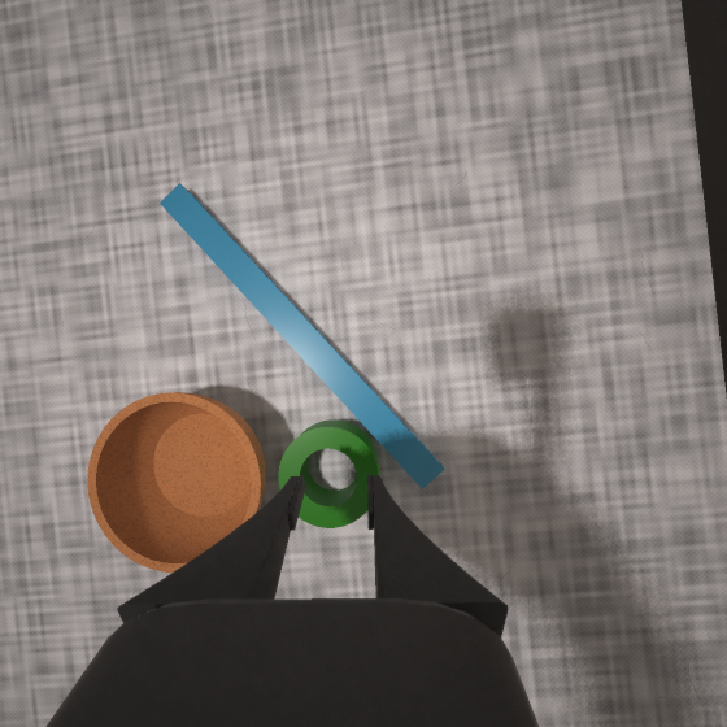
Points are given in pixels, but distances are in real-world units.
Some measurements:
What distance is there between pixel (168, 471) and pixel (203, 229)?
15.2 cm
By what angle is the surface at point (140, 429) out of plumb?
26 deg
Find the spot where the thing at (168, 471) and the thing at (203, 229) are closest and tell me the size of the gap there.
4.7 cm
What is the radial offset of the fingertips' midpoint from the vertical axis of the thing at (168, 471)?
9.2 cm
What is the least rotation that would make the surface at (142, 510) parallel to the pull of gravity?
28 deg
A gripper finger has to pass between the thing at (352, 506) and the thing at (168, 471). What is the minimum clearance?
0.7 cm
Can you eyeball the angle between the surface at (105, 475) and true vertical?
9 deg
